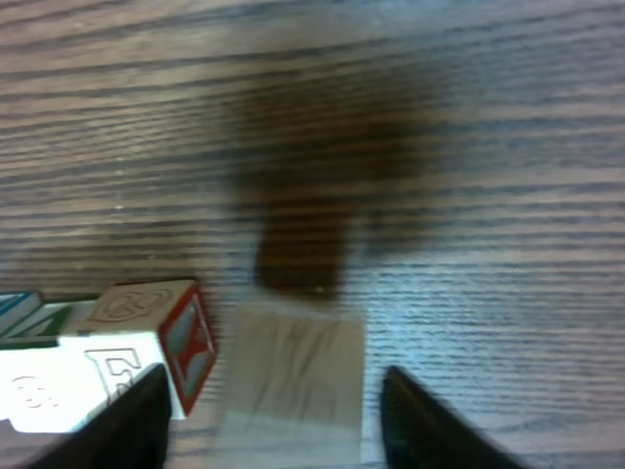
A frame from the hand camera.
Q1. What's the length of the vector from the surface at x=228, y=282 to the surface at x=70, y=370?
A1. 5.0 cm

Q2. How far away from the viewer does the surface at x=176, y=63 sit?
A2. 10.8 cm

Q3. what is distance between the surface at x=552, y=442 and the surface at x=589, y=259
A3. 6.2 cm

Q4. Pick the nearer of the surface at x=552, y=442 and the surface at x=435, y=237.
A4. The surface at x=435, y=237

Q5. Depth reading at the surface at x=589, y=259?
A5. 11.6 cm

